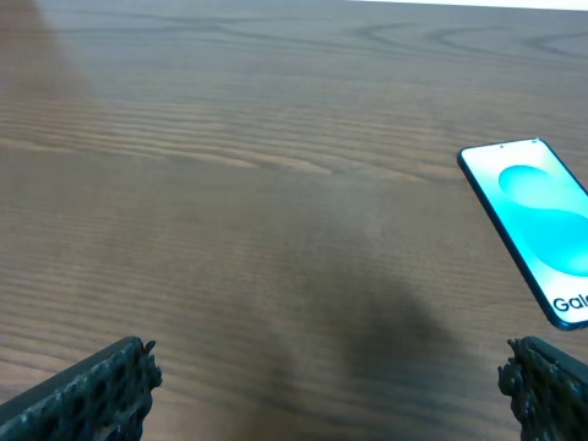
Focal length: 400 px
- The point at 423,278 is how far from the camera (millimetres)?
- The camera is 244 millimetres from the point at 423,278.
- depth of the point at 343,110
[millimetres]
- It's about 367 millimetres away.
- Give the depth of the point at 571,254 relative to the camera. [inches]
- I'd say 9.3 inches.
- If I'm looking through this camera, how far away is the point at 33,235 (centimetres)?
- The depth is 29.3 centimetres.
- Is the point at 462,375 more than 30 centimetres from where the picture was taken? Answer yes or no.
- No
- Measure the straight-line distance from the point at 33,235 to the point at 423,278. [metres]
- They're about 0.270 metres apart.
